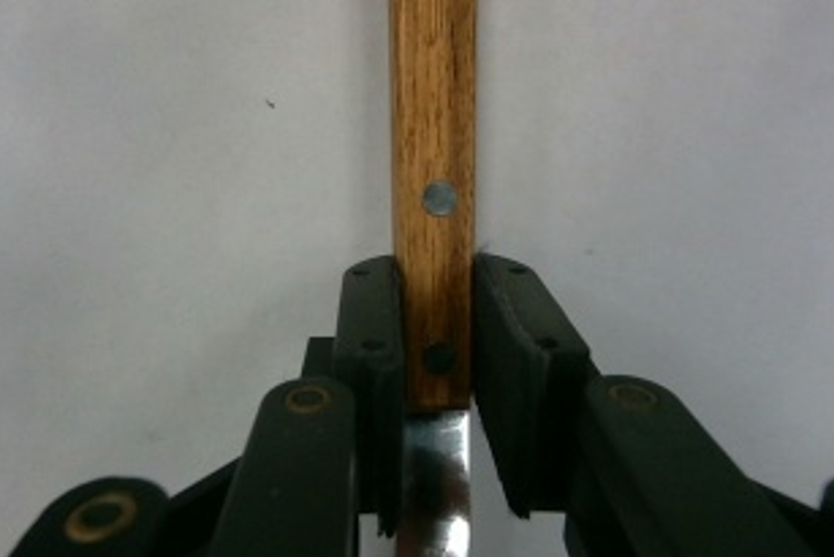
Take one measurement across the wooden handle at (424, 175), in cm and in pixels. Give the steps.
True size ≈ 1.2 cm
Opposite edges: (395, 175), (474, 175)
Size in pixels = 474 - 395 = 79 px
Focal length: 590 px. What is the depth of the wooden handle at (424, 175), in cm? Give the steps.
Distance from the camera = focal length * true size / size in pixels = 590 * 1.2 / 79 = 9.0 cm
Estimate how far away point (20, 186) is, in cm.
11.2
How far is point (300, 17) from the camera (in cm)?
11.3
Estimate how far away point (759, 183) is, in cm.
11.3
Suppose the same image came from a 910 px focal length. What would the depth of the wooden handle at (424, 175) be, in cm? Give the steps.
Distance from the camera = focal length * true size / size in pixels = 910 * 1.2 / 79 = 13.8 cm
